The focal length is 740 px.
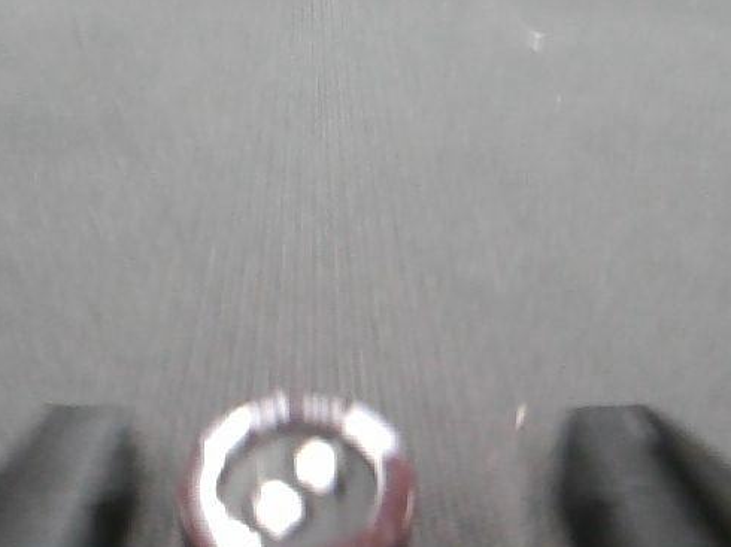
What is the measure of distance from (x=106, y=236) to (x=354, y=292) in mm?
70

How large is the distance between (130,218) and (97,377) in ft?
0.20

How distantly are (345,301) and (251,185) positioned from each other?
0.199ft

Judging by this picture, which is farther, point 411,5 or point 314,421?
point 411,5

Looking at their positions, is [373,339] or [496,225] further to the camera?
[496,225]

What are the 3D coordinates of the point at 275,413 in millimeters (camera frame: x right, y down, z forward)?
(-11, 18, 93)

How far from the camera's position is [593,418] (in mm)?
106

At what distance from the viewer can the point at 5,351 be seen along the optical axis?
6.49 inches

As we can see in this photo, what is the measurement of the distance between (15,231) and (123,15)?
170mm

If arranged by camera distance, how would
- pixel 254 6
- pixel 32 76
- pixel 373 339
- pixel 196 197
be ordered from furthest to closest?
pixel 254 6, pixel 32 76, pixel 196 197, pixel 373 339

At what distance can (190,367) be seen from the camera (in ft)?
0.55

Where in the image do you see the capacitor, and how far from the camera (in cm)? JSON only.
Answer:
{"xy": [296, 501], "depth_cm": 8.6}

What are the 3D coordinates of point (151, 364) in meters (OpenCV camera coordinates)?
(-0.049, 0.021, 0.167)

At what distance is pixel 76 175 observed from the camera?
0.733 feet

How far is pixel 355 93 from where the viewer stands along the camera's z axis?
29.3 centimetres

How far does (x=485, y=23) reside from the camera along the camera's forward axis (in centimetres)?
37.6

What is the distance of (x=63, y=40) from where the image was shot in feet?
0.99

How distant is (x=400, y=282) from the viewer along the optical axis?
20.1 centimetres
